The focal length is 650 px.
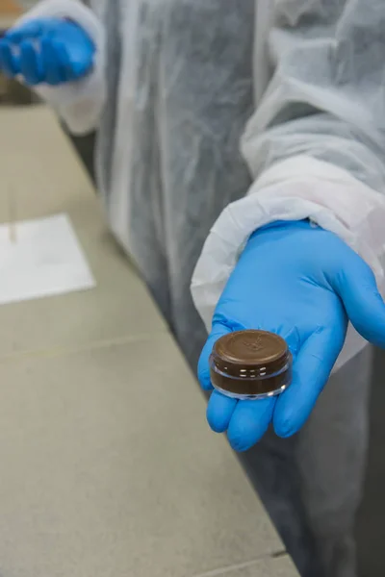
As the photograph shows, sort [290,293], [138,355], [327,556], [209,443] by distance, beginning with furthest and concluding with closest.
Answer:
[327,556] > [138,355] > [209,443] > [290,293]

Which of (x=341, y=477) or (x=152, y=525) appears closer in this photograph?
(x=152, y=525)

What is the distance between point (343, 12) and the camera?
0.64 meters

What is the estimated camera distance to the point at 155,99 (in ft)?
2.78

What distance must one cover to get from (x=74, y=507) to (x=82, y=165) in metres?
0.85

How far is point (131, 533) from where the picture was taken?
57cm

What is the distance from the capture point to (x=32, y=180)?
4.10 feet

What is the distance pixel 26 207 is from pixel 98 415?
0.56m

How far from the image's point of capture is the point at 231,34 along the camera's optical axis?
0.76 m

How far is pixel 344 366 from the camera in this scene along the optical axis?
2.65 feet

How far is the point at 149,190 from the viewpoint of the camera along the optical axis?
91 cm

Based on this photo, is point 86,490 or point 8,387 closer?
point 86,490

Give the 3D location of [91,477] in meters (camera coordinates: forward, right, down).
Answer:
(0.63, -0.10, 0.18)

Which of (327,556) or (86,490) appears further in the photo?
(327,556)

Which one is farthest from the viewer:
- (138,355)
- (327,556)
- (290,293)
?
(327,556)

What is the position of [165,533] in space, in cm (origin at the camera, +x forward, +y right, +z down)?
(58, -2, 22)

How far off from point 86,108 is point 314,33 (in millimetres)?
407

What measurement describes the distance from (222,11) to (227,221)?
0.31 metres

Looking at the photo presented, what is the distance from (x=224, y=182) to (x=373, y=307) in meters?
0.39

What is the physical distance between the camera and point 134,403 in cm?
72

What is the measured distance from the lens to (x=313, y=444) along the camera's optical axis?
880mm

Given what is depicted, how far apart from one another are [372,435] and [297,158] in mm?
952

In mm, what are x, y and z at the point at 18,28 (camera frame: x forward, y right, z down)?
(946, -251, -377)
